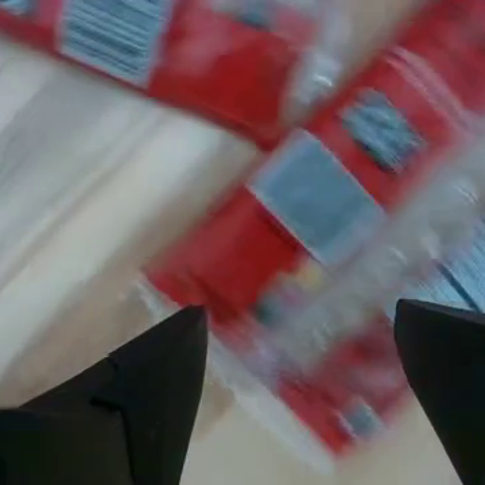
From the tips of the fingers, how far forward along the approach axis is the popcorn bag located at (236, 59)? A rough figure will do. About 6 cm along the axis.
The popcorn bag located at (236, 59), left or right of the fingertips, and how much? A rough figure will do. Something like 2 cm to the left.
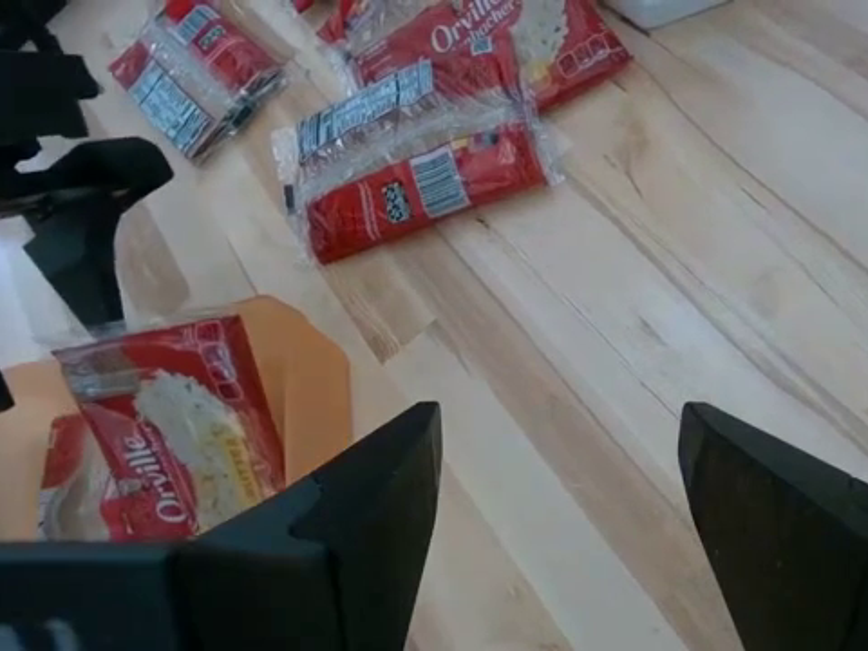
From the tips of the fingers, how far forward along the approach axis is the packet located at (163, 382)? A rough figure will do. About 16 cm along the axis.
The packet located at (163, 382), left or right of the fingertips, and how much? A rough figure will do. Something like 18 cm to the left.
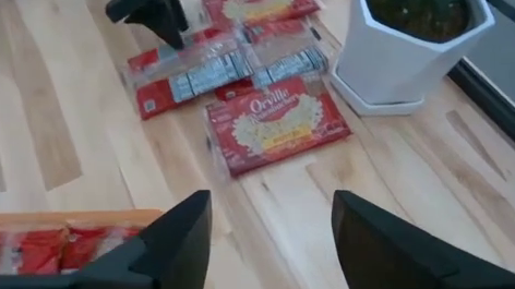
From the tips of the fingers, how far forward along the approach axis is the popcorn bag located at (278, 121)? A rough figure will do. About 33 cm along the axis.
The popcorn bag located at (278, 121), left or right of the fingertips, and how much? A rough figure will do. Something like 4 cm to the right.
